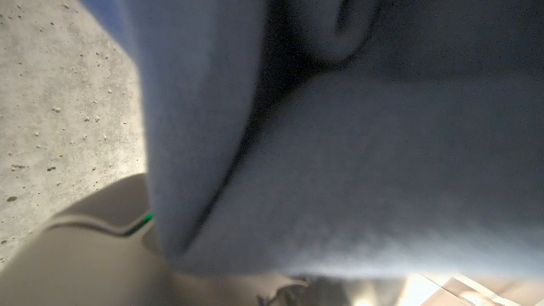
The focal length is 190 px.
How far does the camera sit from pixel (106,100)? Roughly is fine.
~34 centimeters

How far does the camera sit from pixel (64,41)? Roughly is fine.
~26 centimeters

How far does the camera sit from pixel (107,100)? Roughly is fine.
~34 centimeters

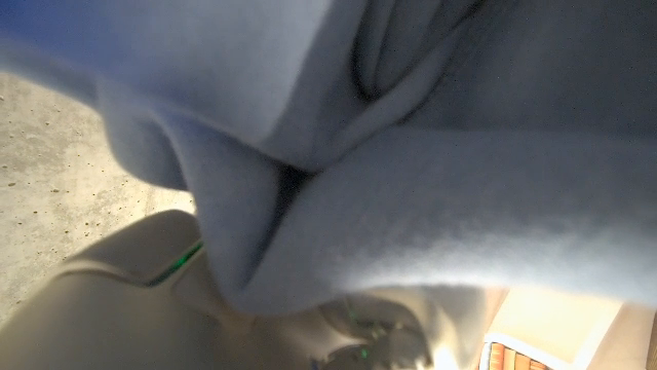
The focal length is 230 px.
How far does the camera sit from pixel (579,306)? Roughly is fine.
~35 centimeters

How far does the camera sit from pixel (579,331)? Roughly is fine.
~36 centimeters

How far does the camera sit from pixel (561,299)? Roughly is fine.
~36 centimeters

